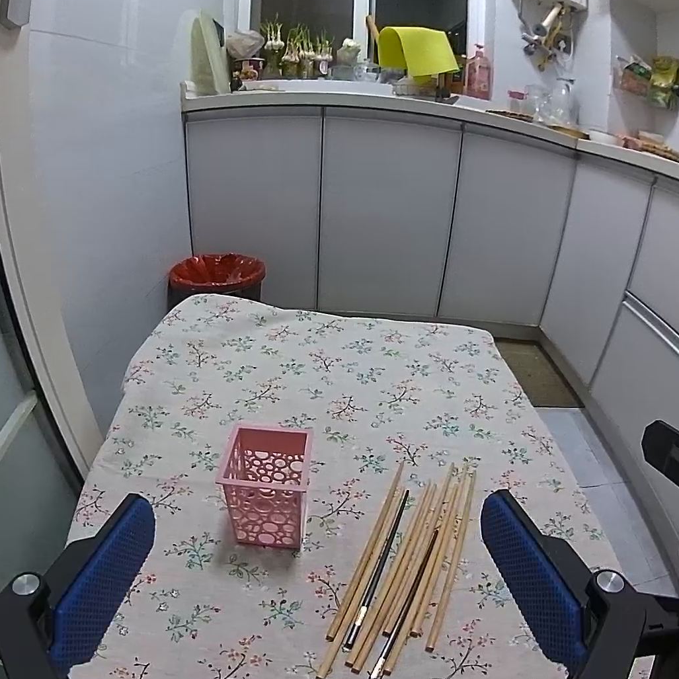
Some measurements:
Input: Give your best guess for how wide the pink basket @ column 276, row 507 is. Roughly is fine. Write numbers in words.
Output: eight centimetres
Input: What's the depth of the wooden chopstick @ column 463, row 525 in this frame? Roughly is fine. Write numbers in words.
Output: forty-one centimetres
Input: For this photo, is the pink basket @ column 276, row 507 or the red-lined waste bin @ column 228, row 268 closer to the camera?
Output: the pink basket
